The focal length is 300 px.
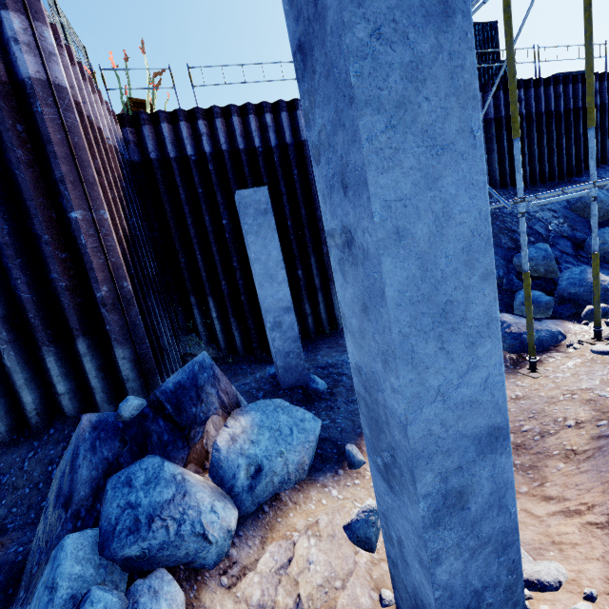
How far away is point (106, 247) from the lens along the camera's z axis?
5242mm

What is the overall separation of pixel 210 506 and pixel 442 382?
8.81 feet

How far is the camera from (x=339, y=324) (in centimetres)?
1074

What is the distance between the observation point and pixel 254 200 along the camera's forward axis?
5945mm

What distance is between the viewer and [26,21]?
4.54 metres

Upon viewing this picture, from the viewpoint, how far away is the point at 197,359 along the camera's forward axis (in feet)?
14.7

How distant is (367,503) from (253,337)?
742cm

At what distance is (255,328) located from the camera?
10.0 metres

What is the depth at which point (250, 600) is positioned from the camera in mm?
2732

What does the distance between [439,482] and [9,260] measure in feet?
20.9

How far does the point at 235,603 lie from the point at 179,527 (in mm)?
840

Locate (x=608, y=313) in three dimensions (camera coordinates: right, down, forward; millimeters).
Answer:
(5811, 173, 5820)

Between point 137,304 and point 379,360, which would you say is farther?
point 137,304

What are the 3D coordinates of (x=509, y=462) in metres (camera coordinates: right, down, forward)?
(1.13, 0.87, 1.67)

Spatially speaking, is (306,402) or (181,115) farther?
(181,115)

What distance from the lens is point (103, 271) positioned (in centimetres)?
518

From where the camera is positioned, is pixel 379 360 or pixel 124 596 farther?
pixel 124 596

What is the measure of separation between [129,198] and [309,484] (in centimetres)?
750

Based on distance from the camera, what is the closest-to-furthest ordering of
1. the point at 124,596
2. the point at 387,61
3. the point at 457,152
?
the point at 387,61 < the point at 457,152 < the point at 124,596

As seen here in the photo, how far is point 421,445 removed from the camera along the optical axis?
1.50 meters

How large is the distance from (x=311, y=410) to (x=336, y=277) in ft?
15.2

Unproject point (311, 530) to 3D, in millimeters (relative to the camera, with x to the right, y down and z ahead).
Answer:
(71, 2248, 3029)

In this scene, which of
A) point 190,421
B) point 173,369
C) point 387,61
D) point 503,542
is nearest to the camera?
point 387,61
